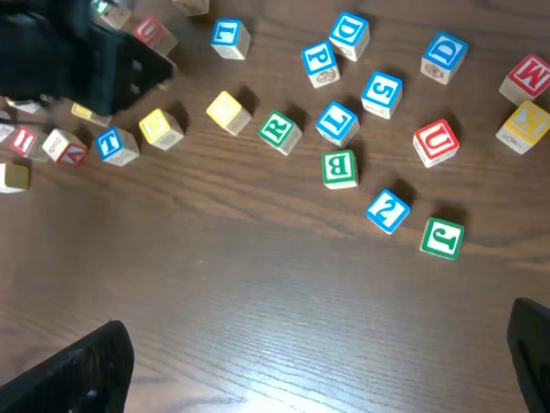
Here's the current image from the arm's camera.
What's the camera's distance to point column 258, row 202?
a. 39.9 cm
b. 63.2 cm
a

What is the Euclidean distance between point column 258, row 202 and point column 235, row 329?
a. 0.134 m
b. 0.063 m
a

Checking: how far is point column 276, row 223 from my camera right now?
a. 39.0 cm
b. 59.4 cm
a

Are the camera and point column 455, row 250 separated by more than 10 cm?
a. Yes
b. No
a

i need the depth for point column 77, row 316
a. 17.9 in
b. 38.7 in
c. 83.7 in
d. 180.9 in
a

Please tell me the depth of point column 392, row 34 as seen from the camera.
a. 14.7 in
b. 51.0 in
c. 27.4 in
a

